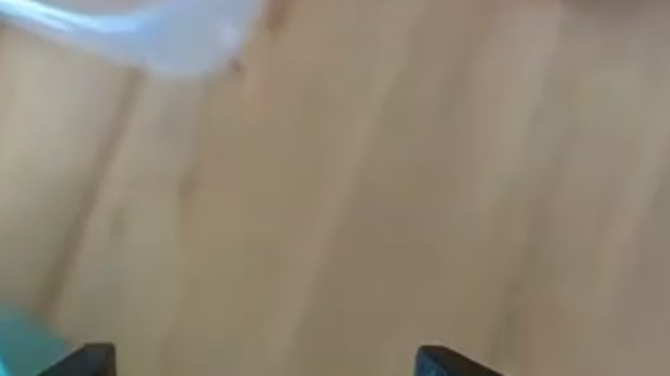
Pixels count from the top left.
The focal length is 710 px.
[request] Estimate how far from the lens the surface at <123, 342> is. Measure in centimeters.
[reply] 25.5 cm
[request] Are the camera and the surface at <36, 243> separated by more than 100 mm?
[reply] Yes
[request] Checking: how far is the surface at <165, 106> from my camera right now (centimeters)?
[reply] 26.8 cm
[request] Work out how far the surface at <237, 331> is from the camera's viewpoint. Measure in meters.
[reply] 0.253 m
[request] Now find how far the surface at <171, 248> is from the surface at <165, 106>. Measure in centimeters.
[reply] 5.4 cm
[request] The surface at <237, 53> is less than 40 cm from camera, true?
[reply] Yes
